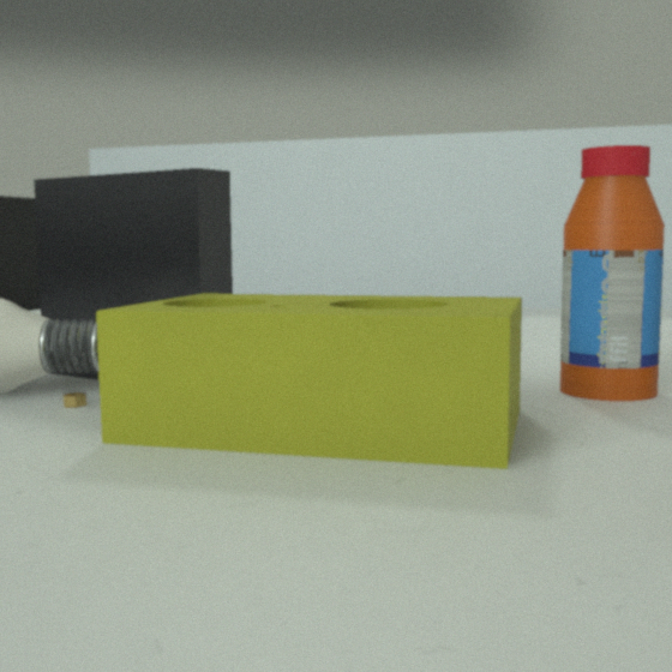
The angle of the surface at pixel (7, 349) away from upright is 2°.
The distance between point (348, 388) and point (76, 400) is 14.9 cm.
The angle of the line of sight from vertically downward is 83°.
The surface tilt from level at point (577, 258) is 90°.
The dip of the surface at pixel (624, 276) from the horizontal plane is 90°.
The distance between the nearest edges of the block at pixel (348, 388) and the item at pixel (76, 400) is 4.2 cm.
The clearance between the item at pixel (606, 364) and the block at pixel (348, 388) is 4.2 cm.
